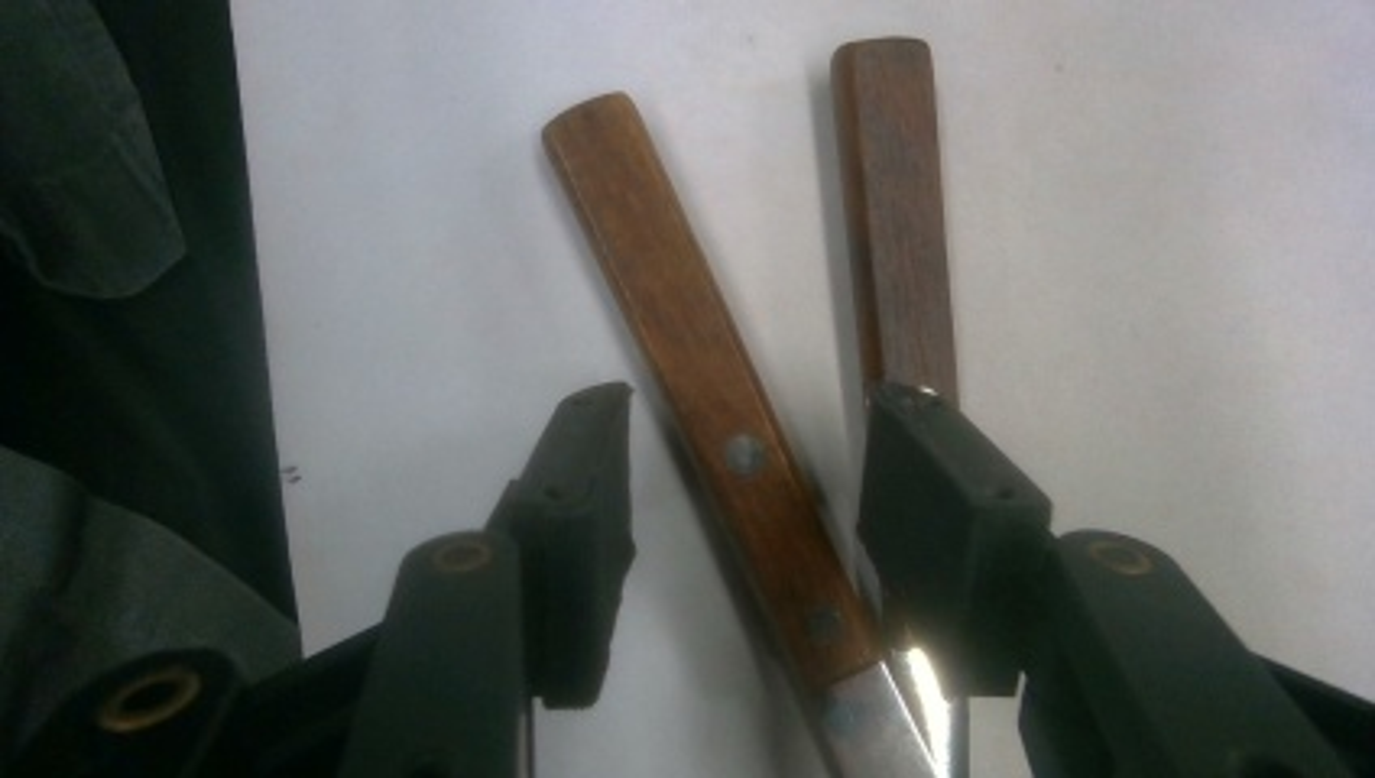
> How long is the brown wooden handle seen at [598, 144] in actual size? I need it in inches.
3.8
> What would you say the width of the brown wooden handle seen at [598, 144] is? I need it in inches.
0.6
